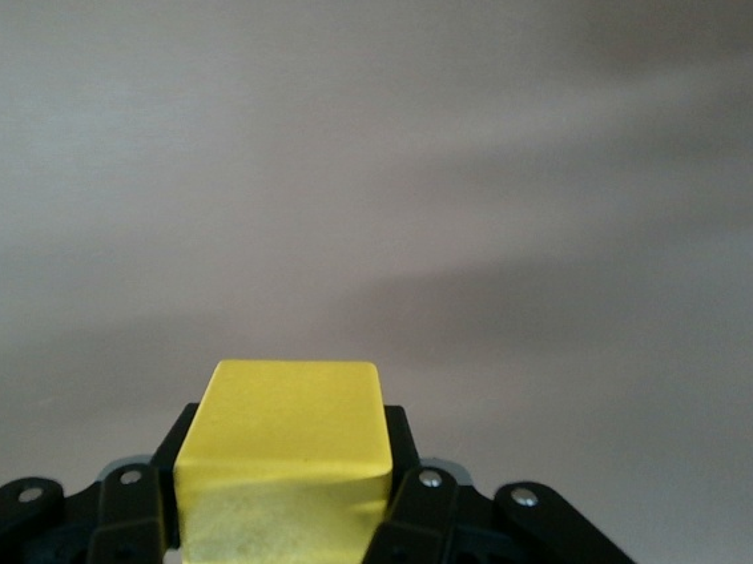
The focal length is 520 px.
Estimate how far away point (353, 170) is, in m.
0.309
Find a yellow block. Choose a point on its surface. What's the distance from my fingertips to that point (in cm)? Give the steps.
Where the fingertips would meet: at (298, 434), depth ~ 16.4 cm
Yellow block: at (282, 464), depth ~ 11.5 cm
Ahead = object depth - fingertip depth = 11.5 - 16.4 = -4.9 cm
Right of the fingertips ~ 0.0 cm
Down from the fingertips ~ -1.1 cm
Distance = sqrt(ahead**2 + right**2 + down**2) = sqrt((-4.9)**2 + 0.0**2 + (-1.1)**2) = 5.0 cm
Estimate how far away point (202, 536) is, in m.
0.120
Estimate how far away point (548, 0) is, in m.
0.285
